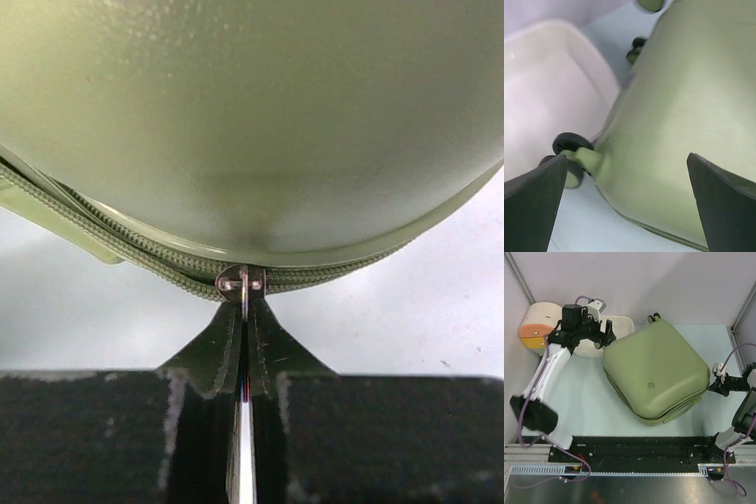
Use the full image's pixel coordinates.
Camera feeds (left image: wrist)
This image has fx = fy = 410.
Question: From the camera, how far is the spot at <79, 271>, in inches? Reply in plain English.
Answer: The spot at <79, 271> sits 9.4 inches from the camera.

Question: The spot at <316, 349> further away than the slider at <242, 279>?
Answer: Yes.

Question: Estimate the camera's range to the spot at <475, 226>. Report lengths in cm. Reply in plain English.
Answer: Looking through the camera, the spot at <475, 226> is about 25.2 centimeters away.

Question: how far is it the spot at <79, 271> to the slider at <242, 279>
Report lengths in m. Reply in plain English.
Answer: The spot at <79, 271> and the slider at <242, 279> are 0.145 meters apart.

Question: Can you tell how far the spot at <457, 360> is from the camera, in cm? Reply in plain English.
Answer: Relative to the camera, the spot at <457, 360> sits at a depth of 24.6 centimeters.

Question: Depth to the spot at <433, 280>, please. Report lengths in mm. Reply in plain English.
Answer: The spot at <433, 280> sits 248 millimeters from the camera.

